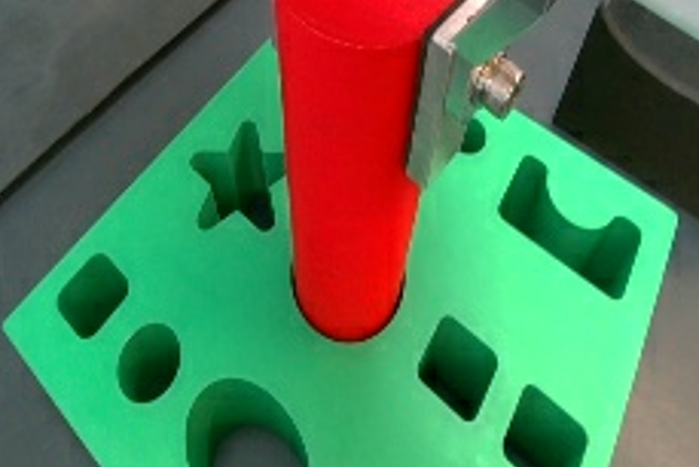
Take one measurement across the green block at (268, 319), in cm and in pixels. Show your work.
Physical size ≈ 25.2 cm
Opposite edges: (62, 262), (621, 417)
Size in the image = √((621 − 62)² + (417 − 262)²) = 580 px
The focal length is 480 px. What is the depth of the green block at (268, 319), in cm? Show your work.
Depth = focal length × physical size ÷ size in the image = 480 × 25.2 ÷ 580 = 20.9 cm
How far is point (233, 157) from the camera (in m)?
0.27
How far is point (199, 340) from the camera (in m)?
0.21
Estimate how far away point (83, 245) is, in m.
0.23
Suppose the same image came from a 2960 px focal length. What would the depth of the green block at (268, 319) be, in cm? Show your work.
Depth = focal length × physical size ÷ size in the image = 2960 × 25.2 ÷ 580 = 128.6 cm
